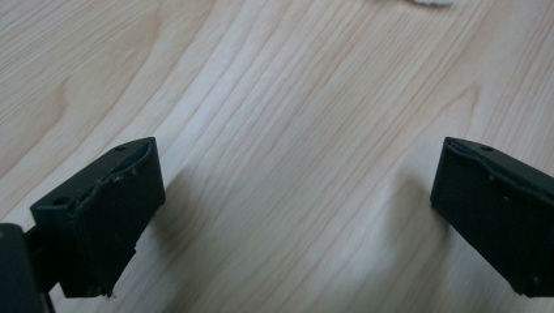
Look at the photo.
(1) what is distance of the spot at pixel (24, 29) to the camera
No need to be exact. Tell me briefly.
Solution: Estimated at 123mm.
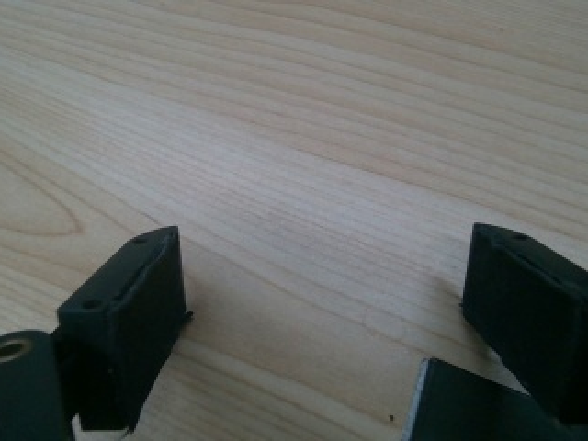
(2) what is distance of the spot at pixel (155, 419) to the camera
No need to be exact. Tell me briefly.
Solution: Estimated at 92mm.
